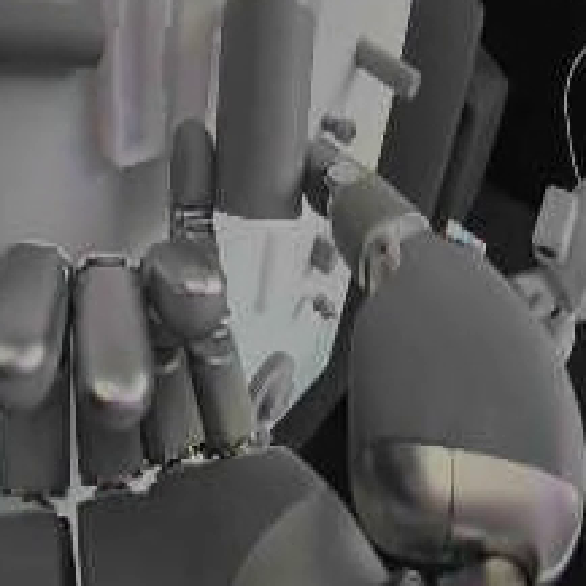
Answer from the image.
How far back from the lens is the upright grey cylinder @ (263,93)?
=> 11.0 centimeters
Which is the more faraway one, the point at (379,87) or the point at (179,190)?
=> The point at (379,87)
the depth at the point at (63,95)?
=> 9.1 centimeters
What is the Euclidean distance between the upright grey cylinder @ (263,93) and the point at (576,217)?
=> 30.9 centimeters
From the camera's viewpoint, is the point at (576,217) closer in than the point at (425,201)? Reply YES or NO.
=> YES
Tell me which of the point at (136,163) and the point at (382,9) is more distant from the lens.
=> The point at (382,9)
